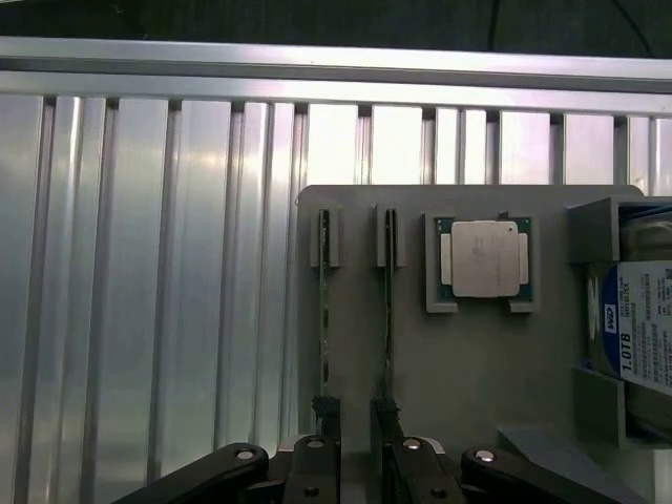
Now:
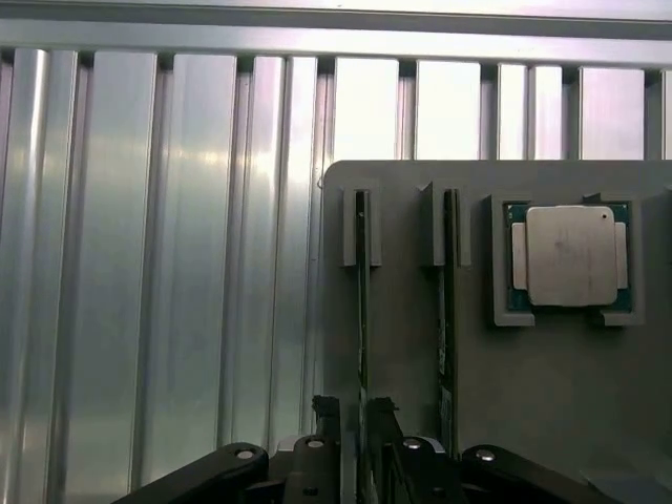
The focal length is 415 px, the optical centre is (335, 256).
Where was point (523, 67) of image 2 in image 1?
[456, 111]
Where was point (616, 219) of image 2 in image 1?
[520, 231]
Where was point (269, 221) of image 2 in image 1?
[256, 230]
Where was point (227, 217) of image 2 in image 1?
[223, 228]
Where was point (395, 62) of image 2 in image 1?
[355, 106]
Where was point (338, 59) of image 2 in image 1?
[311, 104]
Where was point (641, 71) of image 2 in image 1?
[547, 114]
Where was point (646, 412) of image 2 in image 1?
[545, 379]
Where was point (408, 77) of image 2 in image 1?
[366, 116]
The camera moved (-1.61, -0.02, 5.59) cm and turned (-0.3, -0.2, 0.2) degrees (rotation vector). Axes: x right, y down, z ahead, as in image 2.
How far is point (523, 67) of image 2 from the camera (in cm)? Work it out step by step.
Same point in image 1: (456, 111)
Lens distortion: small
Corrected for the turn = (456, 111) rotated by (0.3, 0.2, -0.2) degrees = (457, 108)
Disparity in x = 457 − 523 = -66 px
Pixels from centre = 457 − 335 = 122 px
Depth = (focal length × move right − pixels from centre × move ahead) ÷ disparity = (415 × (-1.61) − 122 × 5.59) ÷ (-66) = (-668.15 − 681.98) ÷ (-66) = -1350.13 ÷ (-66) = 20.5 cm
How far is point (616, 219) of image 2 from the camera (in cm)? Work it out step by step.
Same point in image 1: (520, 231)
Lens distortion: small
Corrected for the turn = (520, 231) rotated by (0.3, 0.2, -0.2) degrees = (522, 228)
Disparity in x = 522 − 616 = -94 px
Pixels from centre = 522 − 335 = 187 px
Depth = (focal length × move right − pixels from centre × move ahead) ÷ disparity = (415 × (-1.61) − 187 × 5.59) ÷ (-94) = (-668.15 − 1045.33) ÷ (-94) = -1713.48 ÷ (-94) = 18.2 cm
